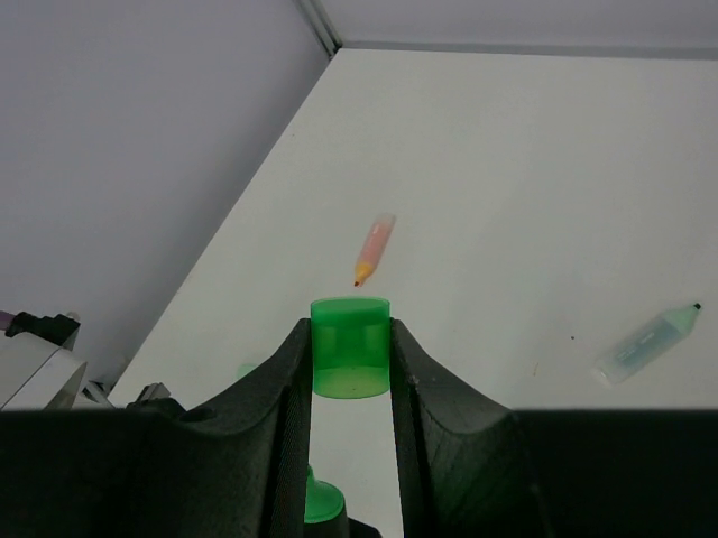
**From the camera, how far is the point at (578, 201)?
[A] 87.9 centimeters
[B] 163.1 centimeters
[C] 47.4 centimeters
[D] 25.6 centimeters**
[C]

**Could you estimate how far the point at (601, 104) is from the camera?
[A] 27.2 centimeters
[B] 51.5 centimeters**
[B]

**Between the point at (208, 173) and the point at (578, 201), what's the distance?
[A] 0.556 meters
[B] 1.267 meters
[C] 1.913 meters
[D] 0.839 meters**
[A]

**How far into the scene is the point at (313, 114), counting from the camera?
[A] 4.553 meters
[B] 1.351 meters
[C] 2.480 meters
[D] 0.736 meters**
[D]

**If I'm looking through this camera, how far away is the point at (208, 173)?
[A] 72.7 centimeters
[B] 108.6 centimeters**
[A]

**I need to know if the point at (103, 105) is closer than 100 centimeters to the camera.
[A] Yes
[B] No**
[A]

